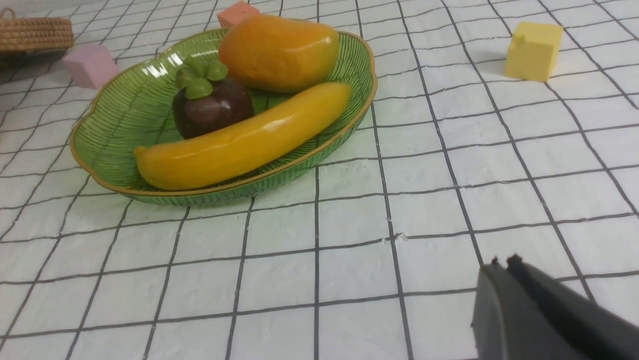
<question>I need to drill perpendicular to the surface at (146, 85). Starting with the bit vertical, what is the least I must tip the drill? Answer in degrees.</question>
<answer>56°</answer>
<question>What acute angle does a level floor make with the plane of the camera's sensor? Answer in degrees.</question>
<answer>48°</answer>
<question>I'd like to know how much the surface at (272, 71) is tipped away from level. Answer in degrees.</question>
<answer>76°</answer>
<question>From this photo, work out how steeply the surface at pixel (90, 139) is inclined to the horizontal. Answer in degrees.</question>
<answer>62°</answer>
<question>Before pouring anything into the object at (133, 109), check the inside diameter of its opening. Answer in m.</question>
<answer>0.233 m</answer>
